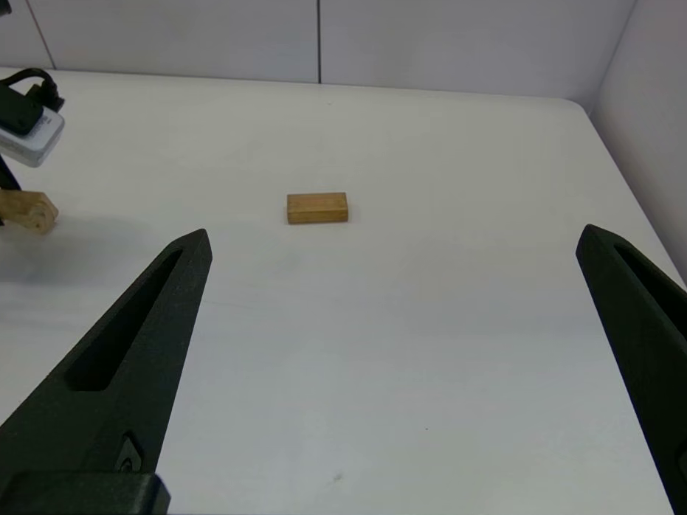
The distance from the camera to the rectangular building block located at (317, 208) is 45.1 centimetres.
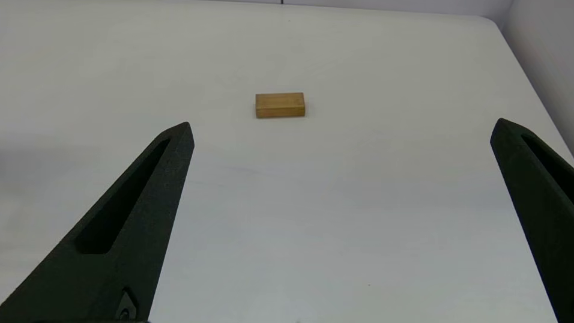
The distance from the camera to pixel (111, 43) is 58.1 centimetres.
